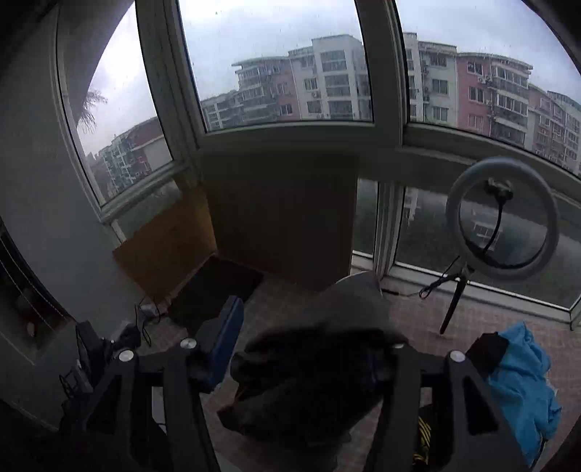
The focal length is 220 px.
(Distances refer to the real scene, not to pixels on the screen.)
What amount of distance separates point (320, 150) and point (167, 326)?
693mm

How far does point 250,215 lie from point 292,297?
279 millimetres

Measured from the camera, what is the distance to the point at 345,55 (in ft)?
1.220

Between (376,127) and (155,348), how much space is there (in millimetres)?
846

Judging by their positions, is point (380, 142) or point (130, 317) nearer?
point (380, 142)

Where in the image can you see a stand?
[503, 218]

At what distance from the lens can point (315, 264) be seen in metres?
0.630

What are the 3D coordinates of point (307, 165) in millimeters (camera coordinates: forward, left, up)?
(483, -41, 174)

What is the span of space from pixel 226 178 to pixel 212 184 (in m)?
0.072

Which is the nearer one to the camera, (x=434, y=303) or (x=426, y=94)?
(x=426, y=94)

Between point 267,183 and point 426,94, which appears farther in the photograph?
point 267,183

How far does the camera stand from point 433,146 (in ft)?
1.218

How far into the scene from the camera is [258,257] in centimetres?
74.0

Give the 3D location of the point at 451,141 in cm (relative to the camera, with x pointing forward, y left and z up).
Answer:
(34.8, -34.9, 21.6)

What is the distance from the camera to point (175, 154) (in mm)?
741

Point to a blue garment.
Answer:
(519,385)

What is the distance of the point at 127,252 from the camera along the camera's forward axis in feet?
2.001

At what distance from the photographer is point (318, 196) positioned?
0.507 m

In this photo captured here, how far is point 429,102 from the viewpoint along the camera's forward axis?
356mm
